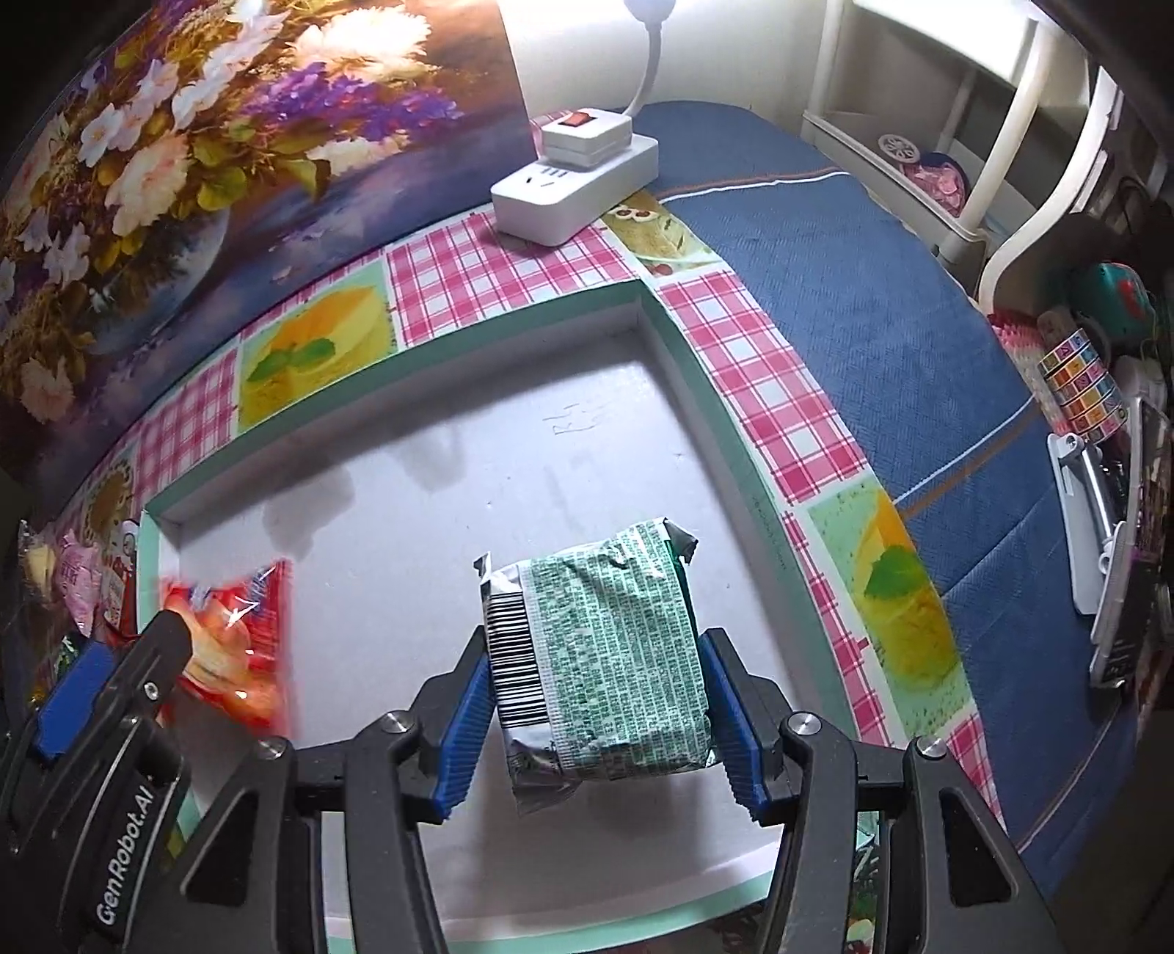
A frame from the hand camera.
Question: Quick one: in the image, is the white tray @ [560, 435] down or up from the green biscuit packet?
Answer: up

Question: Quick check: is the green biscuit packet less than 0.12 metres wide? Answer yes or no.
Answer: yes

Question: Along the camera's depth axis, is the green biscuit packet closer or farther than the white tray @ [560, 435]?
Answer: closer

